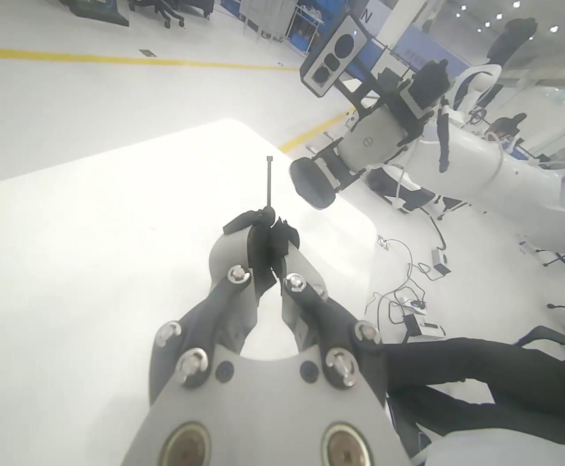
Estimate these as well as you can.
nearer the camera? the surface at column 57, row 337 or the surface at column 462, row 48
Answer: surface at column 57, row 337
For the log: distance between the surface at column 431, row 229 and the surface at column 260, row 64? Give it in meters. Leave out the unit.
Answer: 3.61
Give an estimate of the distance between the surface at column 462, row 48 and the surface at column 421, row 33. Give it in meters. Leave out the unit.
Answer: 0.93
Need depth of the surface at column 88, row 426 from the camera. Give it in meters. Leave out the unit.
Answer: 0.19
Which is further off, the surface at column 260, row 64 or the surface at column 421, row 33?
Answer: surface at column 421, row 33
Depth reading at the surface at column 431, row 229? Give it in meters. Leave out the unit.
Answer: 2.43
